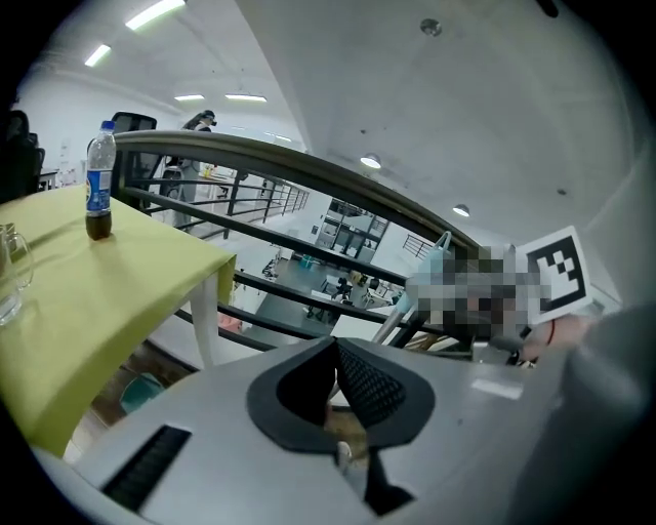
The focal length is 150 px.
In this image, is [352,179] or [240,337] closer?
[352,179]

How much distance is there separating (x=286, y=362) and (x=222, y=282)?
1.156ft

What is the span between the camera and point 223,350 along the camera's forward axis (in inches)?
22.73

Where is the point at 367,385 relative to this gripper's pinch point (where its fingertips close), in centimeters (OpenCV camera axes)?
(1.3, 1.5, -3.7)

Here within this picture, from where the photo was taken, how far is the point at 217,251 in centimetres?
29.3

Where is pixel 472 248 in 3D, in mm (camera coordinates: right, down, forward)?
(496, -50, 433)

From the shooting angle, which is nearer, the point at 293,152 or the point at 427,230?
the point at 293,152

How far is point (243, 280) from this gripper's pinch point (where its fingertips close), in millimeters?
472

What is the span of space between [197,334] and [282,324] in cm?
32.3

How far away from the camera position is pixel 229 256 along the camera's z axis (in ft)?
1.00

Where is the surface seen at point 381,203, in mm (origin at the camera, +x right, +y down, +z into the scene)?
(134, -156, 383)

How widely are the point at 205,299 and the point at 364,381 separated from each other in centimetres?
38.9

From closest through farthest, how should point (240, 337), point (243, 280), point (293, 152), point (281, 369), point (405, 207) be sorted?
1. point (281, 369)
2. point (293, 152)
3. point (405, 207)
4. point (243, 280)
5. point (240, 337)

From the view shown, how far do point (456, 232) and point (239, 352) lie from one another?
1.00 metres

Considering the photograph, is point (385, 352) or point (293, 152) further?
point (293, 152)

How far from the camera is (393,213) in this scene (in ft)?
1.30

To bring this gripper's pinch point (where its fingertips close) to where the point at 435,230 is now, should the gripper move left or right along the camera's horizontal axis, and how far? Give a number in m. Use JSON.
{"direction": "right", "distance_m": 0.304}

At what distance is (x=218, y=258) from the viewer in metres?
0.28

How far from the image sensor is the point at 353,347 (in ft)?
0.31

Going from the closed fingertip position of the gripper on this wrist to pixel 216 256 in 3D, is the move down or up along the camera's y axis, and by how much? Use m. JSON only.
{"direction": "up", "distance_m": 0.066}

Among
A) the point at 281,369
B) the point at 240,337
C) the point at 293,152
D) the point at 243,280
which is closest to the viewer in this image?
the point at 281,369

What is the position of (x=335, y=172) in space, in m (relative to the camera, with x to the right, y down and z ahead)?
(0.012, -0.221, 0.349)

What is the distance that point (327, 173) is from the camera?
1.146 feet

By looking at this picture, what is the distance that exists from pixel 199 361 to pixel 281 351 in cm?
84.9

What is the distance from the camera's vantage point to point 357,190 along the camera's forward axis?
14.42 inches

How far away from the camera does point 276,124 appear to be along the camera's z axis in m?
3.39

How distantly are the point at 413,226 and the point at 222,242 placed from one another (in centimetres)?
196.3
